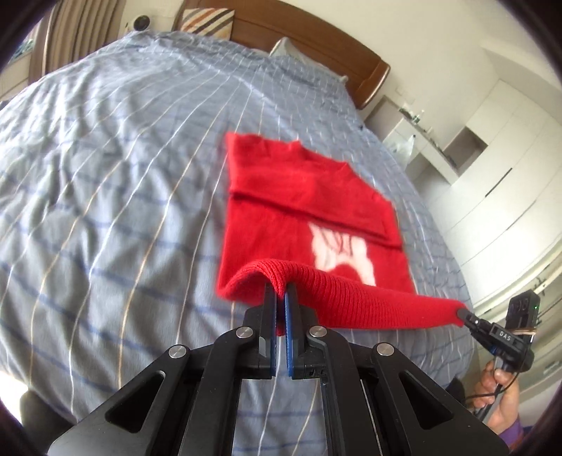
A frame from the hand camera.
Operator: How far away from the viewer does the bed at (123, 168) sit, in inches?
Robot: 8.6 in
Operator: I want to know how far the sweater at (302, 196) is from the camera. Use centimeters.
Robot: 31.4 cm
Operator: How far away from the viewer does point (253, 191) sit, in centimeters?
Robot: 28.5 cm
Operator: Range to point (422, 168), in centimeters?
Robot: 226.3 cm
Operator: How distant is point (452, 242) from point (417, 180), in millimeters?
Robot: 997 mm
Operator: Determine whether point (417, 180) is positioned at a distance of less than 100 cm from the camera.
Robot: no
